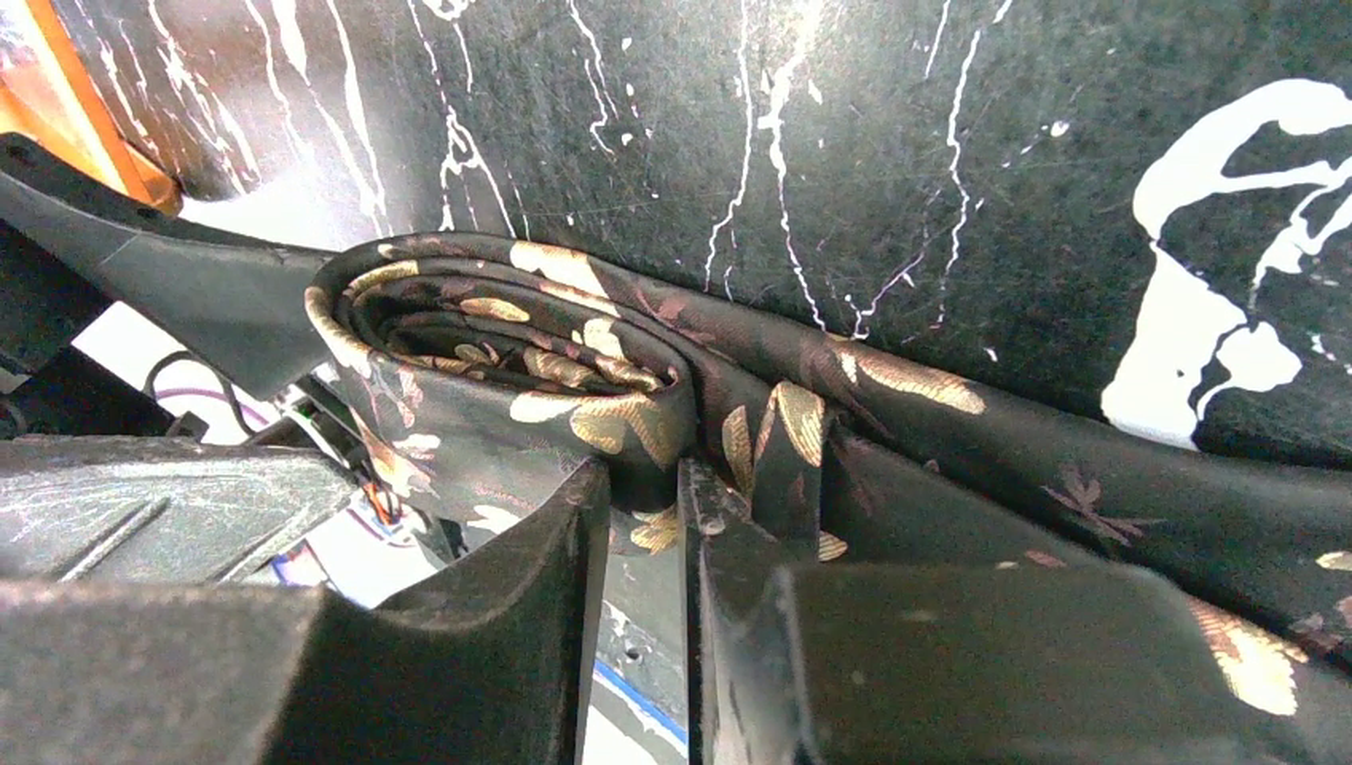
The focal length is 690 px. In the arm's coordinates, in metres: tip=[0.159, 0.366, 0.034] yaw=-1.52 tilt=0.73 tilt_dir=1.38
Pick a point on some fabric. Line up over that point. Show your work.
Fabric: at (528, 359)
Spot straight below the gripper: (640, 471)
Gap right in the picture ≈ -0.035 m
Gap up in the picture ≈ 0.012 m
Picture right, in the arm's axes = (cos(yaw), sin(yaw)) = (cos(-1.52), sin(-1.52)) = (0.051, -0.999)
Picture up, in the arm's axes = (-sin(yaw), cos(yaw)) = (0.999, 0.051)
Move = gap right · picture right + gap up · picture up = -0.035 · (0.051, -0.999) + 0.012 · (0.999, 0.051) = (0.010, 0.036) m
Goal = tip + move = (0.159, 0.366) + (0.010, 0.036) = (0.169, 0.402) m
Length of the move = √(0.010² + 0.036²) = 0.037 m
Lined up to begin with (within 0.02 m)? 0.037 ≥ 0.02, so no
